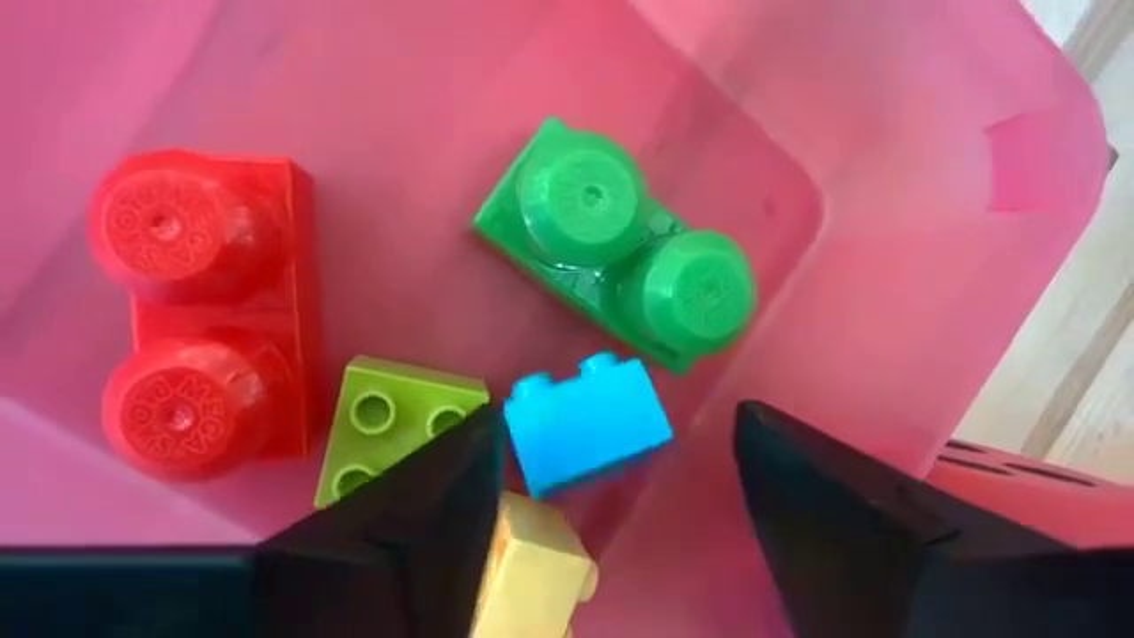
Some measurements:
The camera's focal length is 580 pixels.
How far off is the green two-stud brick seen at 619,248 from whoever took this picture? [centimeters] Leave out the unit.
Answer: 11.6
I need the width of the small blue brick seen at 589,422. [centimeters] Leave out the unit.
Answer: 2.1
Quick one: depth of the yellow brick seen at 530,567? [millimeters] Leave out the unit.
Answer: 122
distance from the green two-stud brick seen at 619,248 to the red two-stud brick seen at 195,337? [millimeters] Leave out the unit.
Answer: 81
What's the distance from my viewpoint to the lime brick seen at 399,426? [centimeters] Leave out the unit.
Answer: 12.3
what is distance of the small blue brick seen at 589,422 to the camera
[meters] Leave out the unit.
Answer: 0.126
